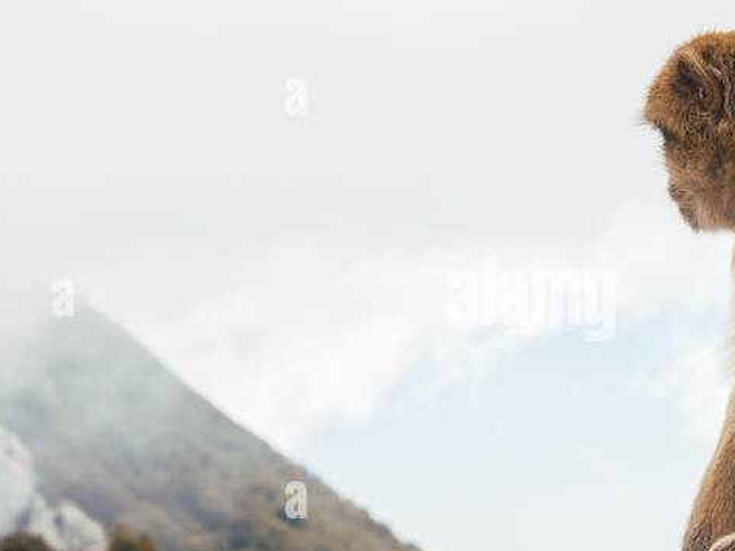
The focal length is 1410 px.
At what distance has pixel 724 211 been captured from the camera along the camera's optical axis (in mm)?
3136

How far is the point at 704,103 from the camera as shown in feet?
10.3

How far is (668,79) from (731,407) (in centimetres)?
78

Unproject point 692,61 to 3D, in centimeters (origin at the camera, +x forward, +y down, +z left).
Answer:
(316, -49, -73)

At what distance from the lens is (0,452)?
53.4m

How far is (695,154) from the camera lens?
3126 millimetres

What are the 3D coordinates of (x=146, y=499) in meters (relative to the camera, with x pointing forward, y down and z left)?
(60.38, 9.47, 9.24)

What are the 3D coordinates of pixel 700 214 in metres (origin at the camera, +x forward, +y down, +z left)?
(3.19, -0.14, -0.76)

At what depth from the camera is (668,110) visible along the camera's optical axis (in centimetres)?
320

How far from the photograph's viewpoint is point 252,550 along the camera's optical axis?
54.2 m

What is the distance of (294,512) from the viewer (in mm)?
7472

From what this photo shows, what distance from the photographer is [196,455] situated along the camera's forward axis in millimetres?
63467

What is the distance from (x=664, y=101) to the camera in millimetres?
3214
